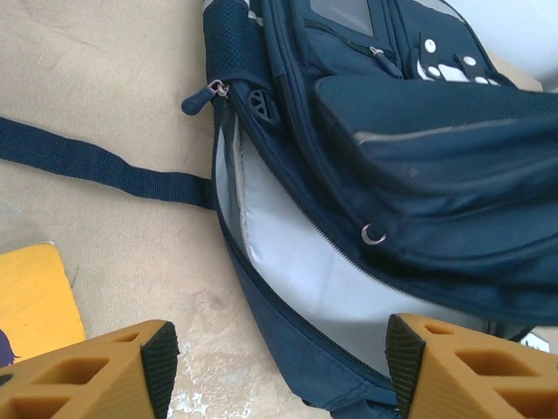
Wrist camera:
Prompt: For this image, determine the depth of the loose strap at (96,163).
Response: 8.9 in

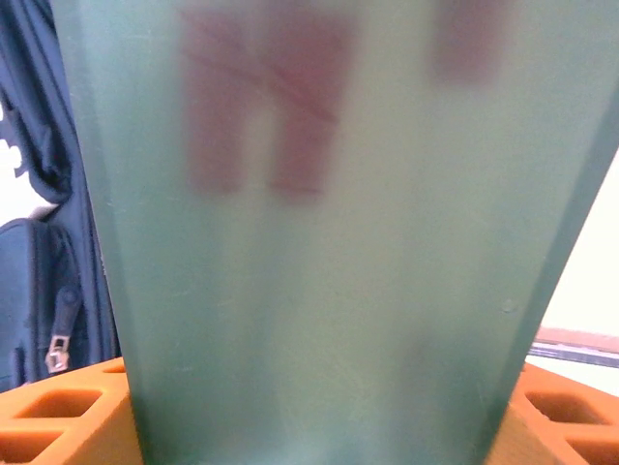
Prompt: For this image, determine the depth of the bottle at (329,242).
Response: 2.1 in

